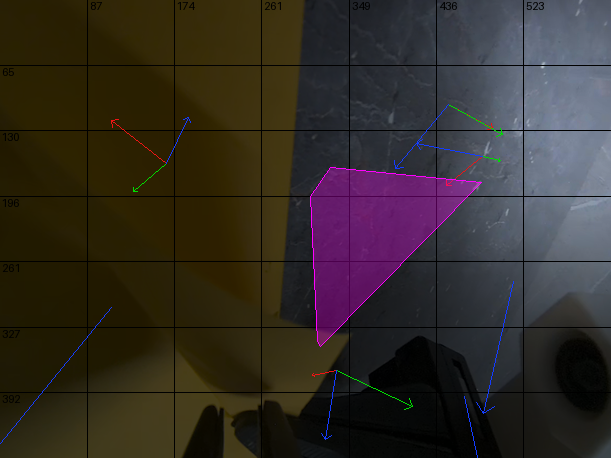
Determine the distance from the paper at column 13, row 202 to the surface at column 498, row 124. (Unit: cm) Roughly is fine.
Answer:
27
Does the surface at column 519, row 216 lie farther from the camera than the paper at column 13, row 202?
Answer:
Yes.
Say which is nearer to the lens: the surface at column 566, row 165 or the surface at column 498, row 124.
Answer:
surface at column 498, row 124
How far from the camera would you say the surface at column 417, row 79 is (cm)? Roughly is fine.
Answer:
15
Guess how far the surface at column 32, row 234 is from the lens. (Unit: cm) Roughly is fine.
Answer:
6
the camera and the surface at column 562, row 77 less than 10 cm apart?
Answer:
No.
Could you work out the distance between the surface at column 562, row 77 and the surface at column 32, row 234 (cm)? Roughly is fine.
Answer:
38
